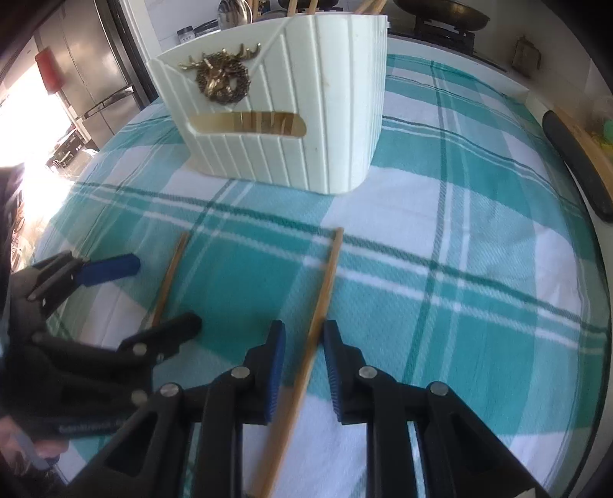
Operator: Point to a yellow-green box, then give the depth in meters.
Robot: I can't find the yellow-green box in this picture.
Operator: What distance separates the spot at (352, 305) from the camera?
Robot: 0.13 m
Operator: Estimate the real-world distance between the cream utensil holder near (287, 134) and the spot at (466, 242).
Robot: 0.14 m
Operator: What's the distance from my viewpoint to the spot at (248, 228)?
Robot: 0.16 m
